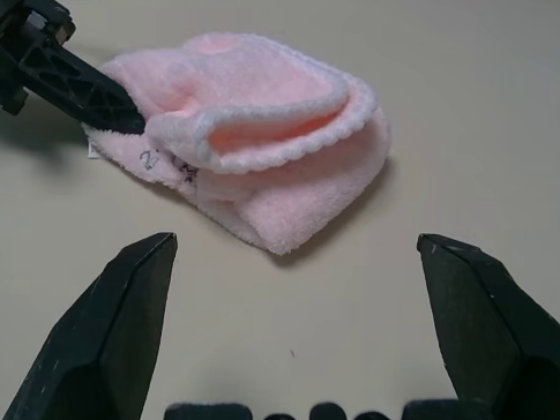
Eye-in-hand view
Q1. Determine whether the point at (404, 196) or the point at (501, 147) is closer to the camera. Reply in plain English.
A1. Of the point at (404, 196) and the point at (501, 147), the one in front from the camera's view is the point at (404, 196).

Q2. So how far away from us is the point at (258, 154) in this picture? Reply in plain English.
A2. The point at (258, 154) sits 9.1 inches from the camera.

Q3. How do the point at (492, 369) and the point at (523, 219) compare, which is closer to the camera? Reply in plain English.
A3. When the point at (492, 369) and the point at (523, 219) are compared by distance to the camera, the closer is the point at (492, 369).

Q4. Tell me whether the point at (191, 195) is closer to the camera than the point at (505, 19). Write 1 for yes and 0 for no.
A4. 1

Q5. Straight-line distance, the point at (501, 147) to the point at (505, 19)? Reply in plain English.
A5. The 3D distance between the point at (501, 147) and the point at (505, 19) comes to 12.7 inches.

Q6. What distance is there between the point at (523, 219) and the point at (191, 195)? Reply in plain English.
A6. The real-world distance between the point at (523, 219) and the point at (191, 195) is approximately 7.3 inches.

